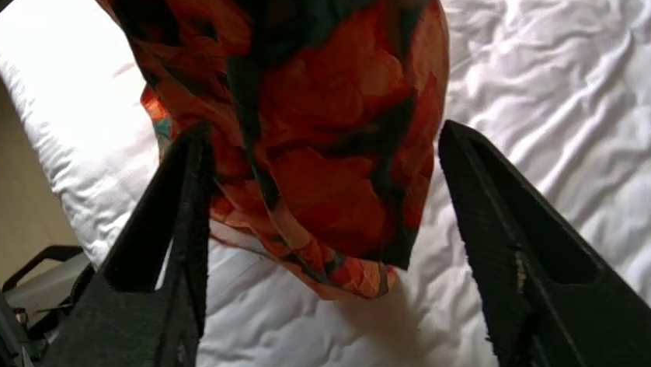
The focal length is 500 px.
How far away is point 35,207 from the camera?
1.356 meters

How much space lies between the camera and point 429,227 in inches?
25.87

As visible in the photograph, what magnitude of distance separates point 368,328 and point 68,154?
508 millimetres

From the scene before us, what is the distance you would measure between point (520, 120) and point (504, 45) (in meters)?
0.115

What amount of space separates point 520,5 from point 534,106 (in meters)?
0.158

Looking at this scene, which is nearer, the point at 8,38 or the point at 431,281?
the point at 431,281

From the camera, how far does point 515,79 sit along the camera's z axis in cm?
69.6

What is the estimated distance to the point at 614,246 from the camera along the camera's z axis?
63.1cm

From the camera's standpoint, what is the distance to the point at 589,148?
662 mm

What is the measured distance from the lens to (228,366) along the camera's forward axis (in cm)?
63.4

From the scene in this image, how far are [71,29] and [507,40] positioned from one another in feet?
2.245

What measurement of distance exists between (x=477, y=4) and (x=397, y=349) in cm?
49.5

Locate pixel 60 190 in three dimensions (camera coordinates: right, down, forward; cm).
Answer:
(-40.8, 1.0, 73.5)

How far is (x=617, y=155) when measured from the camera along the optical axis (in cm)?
65.8

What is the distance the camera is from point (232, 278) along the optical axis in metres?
0.658

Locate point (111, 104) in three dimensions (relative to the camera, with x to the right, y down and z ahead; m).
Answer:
(-0.331, -0.121, 0.739)

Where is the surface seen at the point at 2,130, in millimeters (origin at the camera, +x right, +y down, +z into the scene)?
(-980, -160, 1427)

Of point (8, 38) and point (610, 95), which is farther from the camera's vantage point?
point (8, 38)

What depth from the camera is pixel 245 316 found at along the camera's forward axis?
648 millimetres

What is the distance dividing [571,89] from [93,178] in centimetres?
68.6
